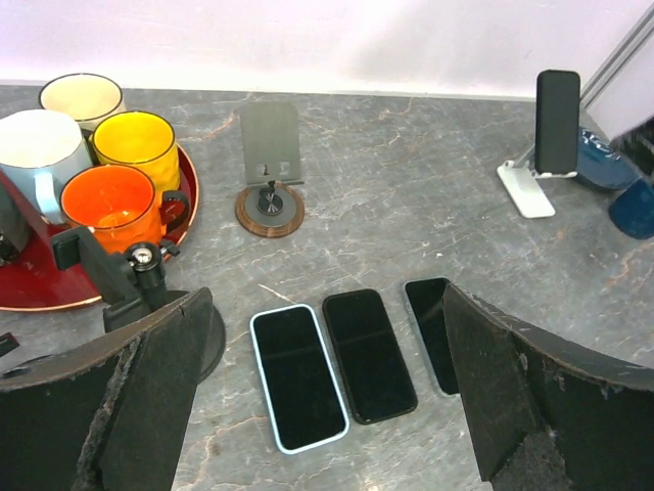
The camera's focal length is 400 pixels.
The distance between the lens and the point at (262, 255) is 51.1 cm.
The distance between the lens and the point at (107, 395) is 8.2 cm.
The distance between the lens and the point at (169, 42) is 61.5 cm.
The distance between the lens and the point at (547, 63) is 81.7 cm.
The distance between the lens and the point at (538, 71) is 82.7 cm.
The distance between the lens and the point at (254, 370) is 43.1 cm.
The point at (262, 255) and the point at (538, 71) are 71.4 cm apart.
